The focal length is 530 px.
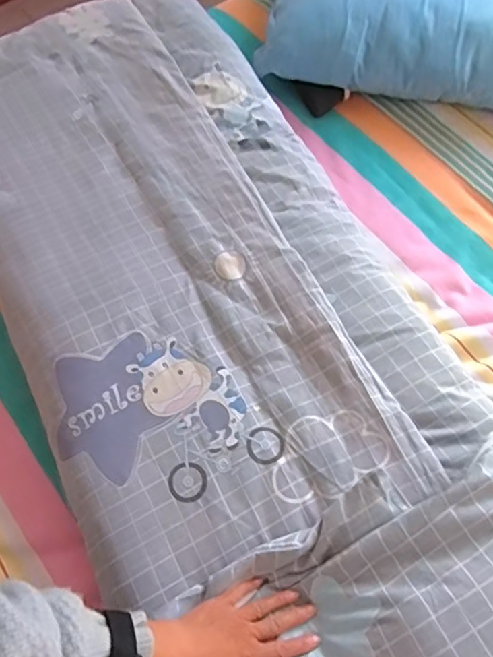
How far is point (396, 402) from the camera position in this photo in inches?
23.32

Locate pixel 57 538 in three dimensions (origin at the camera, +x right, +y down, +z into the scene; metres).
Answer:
(-0.245, 0.275, 0.673)

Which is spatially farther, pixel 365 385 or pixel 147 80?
pixel 147 80

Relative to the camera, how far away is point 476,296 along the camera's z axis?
31.13 inches

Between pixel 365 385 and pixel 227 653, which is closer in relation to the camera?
pixel 227 653

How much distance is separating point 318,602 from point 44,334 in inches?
17.89

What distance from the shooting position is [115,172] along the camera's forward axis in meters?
0.815

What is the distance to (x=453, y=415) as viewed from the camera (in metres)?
0.591

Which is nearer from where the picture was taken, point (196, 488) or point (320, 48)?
point (196, 488)

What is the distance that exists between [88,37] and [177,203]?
0.420m

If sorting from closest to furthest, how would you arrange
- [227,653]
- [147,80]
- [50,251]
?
[227,653] → [50,251] → [147,80]

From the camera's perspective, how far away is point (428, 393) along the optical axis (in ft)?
1.995

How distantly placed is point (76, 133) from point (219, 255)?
1.087 ft

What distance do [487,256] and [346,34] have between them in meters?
0.442

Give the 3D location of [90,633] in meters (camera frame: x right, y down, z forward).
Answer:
(-0.108, 0.211, 0.347)

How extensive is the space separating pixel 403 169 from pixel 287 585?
0.701 metres

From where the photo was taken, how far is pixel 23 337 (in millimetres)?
686

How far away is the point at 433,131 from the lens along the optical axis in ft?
3.105

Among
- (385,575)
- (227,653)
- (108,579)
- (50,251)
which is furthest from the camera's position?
(50,251)

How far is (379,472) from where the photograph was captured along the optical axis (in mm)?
518

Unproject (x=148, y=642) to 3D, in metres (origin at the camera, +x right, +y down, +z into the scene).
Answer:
(-0.074, 0.238, 0.378)

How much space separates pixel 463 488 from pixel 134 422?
14.62 inches

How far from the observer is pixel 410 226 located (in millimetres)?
827
